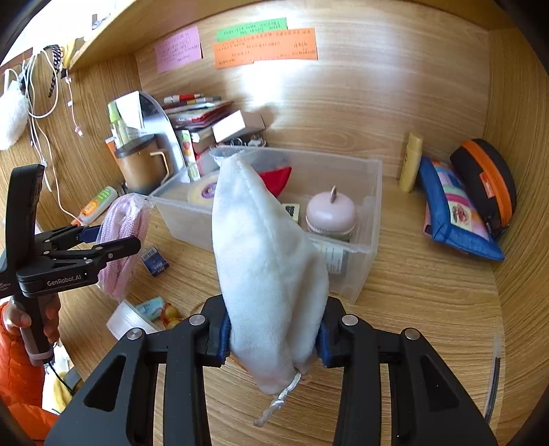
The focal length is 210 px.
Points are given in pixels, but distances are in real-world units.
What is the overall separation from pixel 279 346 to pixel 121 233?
0.202m

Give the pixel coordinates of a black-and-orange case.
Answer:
(487, 181)

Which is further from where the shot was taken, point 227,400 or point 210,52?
point 210,52

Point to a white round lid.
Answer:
(127,318)

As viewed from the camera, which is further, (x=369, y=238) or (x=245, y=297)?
(x=369, y=238)

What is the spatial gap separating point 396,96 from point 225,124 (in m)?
0.305

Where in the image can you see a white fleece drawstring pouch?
(268,267)

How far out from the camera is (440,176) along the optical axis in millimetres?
224

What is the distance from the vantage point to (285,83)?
1.047 feet

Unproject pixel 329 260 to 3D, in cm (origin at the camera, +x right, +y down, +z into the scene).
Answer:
(4.6, 2.5, 16.1)

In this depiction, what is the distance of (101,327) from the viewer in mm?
173

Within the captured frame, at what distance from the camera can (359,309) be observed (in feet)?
0.594

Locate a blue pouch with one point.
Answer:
[456, 219]

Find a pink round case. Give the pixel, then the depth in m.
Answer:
(330, 212), 0.227 m

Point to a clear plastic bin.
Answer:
(370, 206)

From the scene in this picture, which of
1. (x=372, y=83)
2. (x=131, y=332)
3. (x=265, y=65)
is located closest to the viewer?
(x=131, y=332)

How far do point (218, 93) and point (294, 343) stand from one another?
465 millimetres

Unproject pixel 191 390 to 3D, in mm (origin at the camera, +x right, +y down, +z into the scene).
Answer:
(-22, 45, 43)

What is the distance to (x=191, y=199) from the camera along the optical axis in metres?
0.234

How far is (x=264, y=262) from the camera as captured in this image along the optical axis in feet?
0.251

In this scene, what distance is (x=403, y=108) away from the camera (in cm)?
26.2

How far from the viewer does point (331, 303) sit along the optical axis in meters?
0.090

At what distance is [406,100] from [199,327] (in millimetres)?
397
